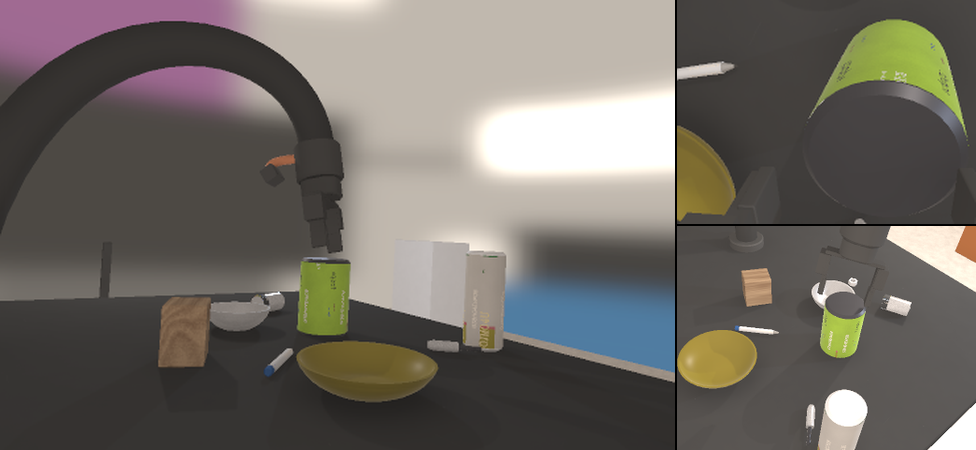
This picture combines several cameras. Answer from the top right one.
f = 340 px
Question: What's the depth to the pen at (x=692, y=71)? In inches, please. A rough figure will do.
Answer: approx. 10 in

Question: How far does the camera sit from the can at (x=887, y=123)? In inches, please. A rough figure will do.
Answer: approx. 5 in

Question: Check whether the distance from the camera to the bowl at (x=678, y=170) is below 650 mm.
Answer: yes

